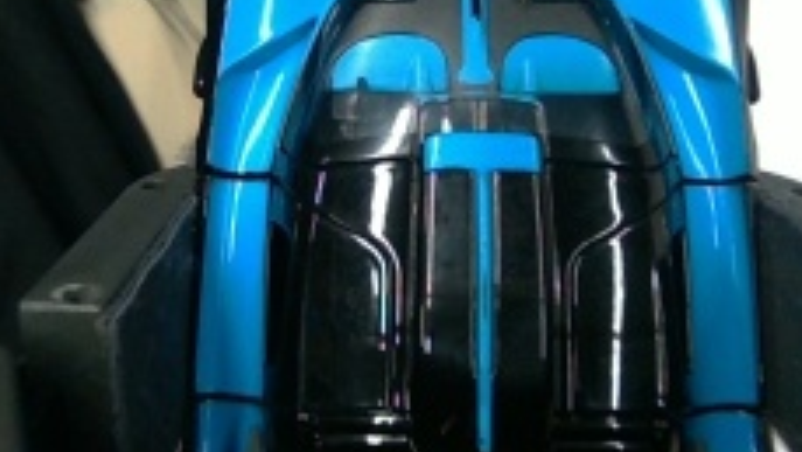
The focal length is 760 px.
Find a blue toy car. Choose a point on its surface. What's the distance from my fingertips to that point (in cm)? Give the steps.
Where the fingertips would meet: at (451, 198), depth ≈ 11.2 cm
Blue toy car: at (478, 306), depth ≈ 7.6 cm
Ahead = object depth − fingertip depth = 7.6 − 11.2 = -3.6 cm
Right of the fingertips ≈ 0.0 cm
Down from the fingertips ≈ 0.9 cm
Total distance = √(ahead² + right² + down²) = √((-3.6)² + 0.0² + 0.9²) = 3.7 cm
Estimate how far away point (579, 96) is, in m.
0.083
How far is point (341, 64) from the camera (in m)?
0.085
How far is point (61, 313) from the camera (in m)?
0.063
